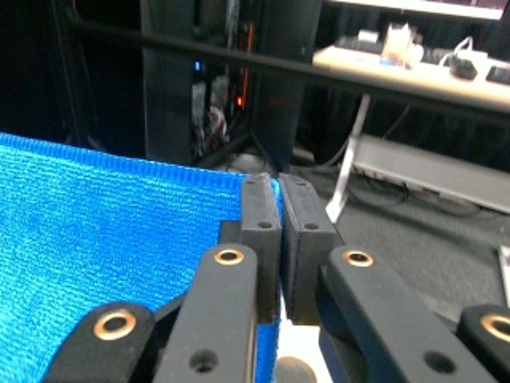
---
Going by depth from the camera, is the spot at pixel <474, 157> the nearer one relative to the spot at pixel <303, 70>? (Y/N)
N
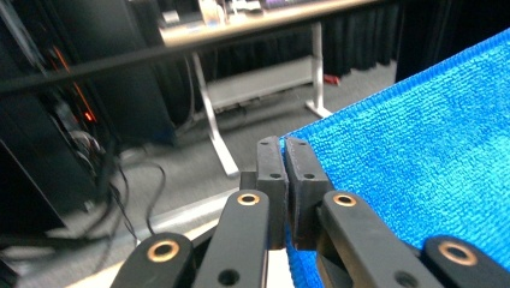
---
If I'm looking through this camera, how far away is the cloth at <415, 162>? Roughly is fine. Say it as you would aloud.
sixteen centimetres
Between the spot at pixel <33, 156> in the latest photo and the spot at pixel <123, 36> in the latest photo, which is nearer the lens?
the spot at pixel <33, 156> in the latest photo
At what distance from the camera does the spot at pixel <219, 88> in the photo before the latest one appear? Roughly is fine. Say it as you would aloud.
one hundred eighty-one centimetres
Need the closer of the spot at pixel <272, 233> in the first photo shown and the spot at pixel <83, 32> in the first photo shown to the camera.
the spot at pixel <272, 233> in the first photo shown
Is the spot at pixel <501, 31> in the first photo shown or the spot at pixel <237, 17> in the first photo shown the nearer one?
the spot at pixel <501, 31> in the first photo shown
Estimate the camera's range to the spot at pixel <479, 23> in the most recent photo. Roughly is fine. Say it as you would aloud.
one hundred fourteen centimetres
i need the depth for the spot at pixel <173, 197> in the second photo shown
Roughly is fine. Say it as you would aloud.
one hundred thirty-four centimetres
